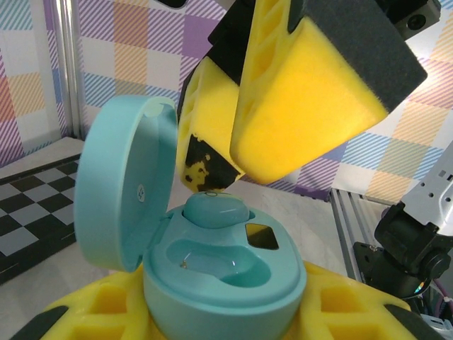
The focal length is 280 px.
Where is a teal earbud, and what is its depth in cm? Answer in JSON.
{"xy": [214, 210], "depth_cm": 8.2}
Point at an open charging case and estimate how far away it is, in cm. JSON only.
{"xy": [219, 297], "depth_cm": 5.0}
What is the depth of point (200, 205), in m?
0.083
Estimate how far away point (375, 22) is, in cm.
7.4
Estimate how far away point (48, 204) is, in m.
0.440
